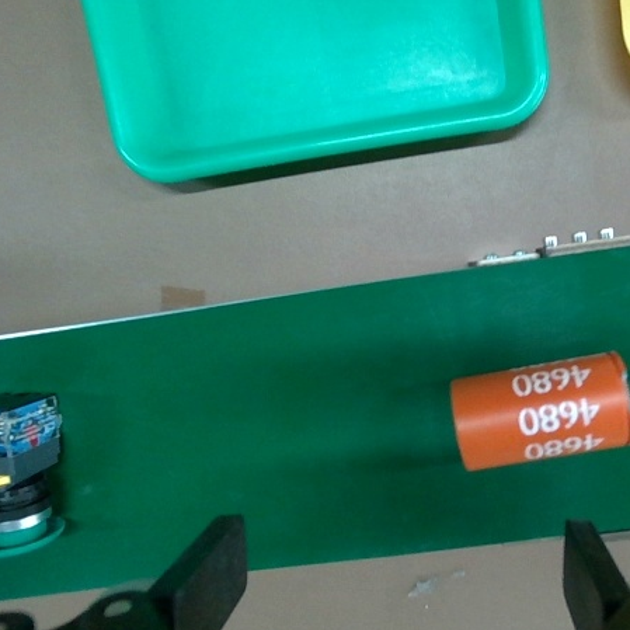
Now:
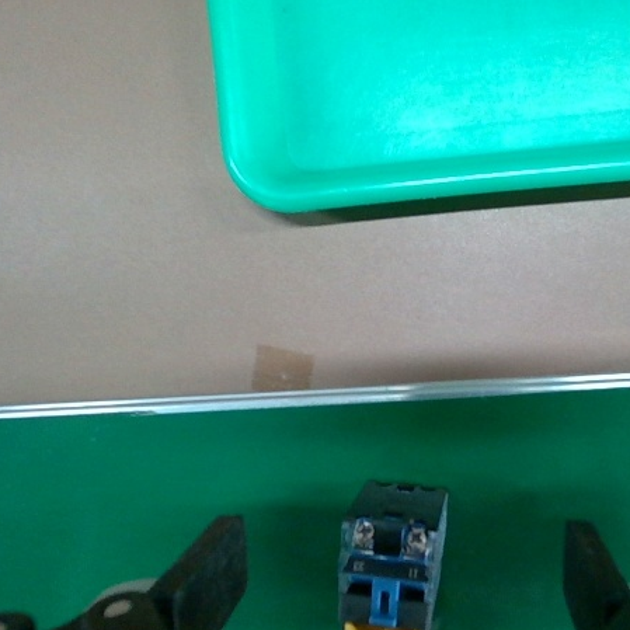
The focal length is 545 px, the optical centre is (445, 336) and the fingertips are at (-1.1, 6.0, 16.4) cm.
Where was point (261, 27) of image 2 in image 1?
[134, 43]
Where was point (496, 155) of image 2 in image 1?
[322, 129]
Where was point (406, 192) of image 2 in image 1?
[258, 161]
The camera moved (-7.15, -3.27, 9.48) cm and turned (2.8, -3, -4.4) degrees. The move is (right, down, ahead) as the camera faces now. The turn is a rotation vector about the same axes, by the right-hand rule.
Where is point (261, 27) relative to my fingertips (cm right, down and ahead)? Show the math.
In image 1: (134, 43)
Lens distortion: small
Without the rotation = (134, 43) rotated by (-2.8, 3, 4.4) degrees = (199, 63)
Parallax in x = 199 - 261 = -62 px
Pixels from centre = 199 - 445 = -246 px
Depth = (focal length × move right - pixels from centre × move ahead) / parallax = (545 × (-7.15) - (-246) × 9.48) / (-62) = (-3896.75 - (-2332.08)) / (-62) = -1564.67 / (-62) = 25.2 cm
Right of the camera ≈ -8.6 cm
Down from the camera ≈ -14.4 cm
Offset = (right, down, depth) - fingertips = (-8.6, -14.4, 25.2) - (-1.1, 6.0, 16.4) = (-7.5, -20.4, 8.8) cm
Between the fingers? no
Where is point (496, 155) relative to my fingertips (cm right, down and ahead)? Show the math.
In image 1: (322, 129)
Lens distortion: small
Without the rotation = (322, 129) rotated by (-2.8, 3, 4.4) degrees = (368, 153)
Parallax in x = 368 - 496 = -128 px
Pixels from centre = 368 - 445 = -77 px
Depth = (focal length × move right - pixels from centre × move ahead) / parallax = (545 × (-7.15) - (-77) × 9.48) / (-128) = (-3896.75 - (-729.96)) / (-128) = -3166.79 / (-128) = 24.7 cm
Right of the camera = (x - centre x) × depth / focal length = (496 - 445) × 24.7 / 545 = 2.3 cm
Down from the camera = (y - centre y) × depth / focal length = (155 - 336) × 24.7 / 545 = -8.2 cm
Offset = (right, down, depth) - fingertips = (2.3, -8.2, 24.7) - (-1.1, 6.0, 16.4) = (3.4, -14.2, 8.3) cm
Between the fingers? no
